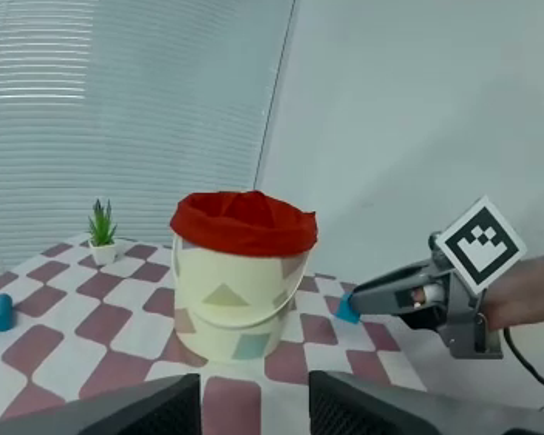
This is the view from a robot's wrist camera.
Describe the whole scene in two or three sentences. A cream bucket with a red lining stands on a table covered with a pink and white checkered pattern, with a small potted plant behind it to the left. On the right, a hand holds a grey gripper with a black and white square marker on it. Window blinds and a plain pale wall fill the background.
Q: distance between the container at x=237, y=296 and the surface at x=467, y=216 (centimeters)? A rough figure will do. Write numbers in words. Twenty-five centimetres.
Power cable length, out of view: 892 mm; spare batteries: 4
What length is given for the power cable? 892 mm
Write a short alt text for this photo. Bucket and hand-held gripper at a checkered table
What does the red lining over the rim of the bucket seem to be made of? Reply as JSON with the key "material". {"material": "fabric"}
